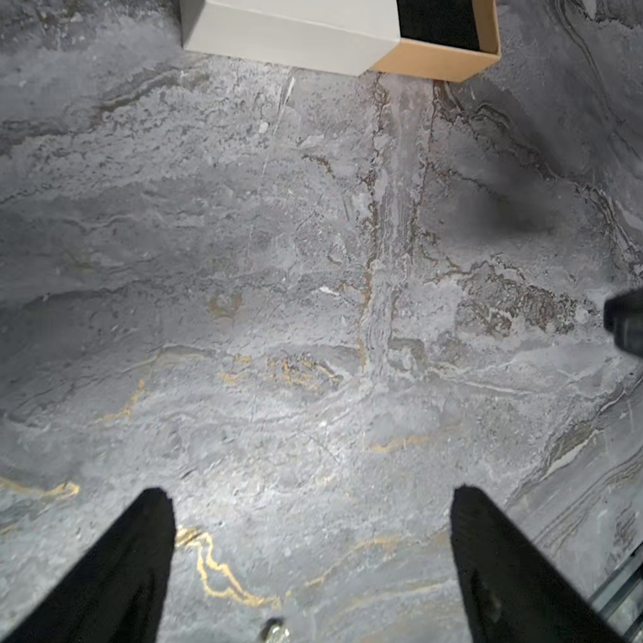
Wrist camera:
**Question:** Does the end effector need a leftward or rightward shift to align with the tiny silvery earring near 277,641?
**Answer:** left

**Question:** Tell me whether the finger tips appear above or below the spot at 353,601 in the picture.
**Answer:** above

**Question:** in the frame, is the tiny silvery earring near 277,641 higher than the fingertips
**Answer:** no

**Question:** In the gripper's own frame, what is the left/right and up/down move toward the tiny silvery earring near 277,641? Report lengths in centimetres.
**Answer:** left: 2, down: 14

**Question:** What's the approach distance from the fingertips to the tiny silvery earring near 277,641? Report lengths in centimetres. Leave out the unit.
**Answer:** 4

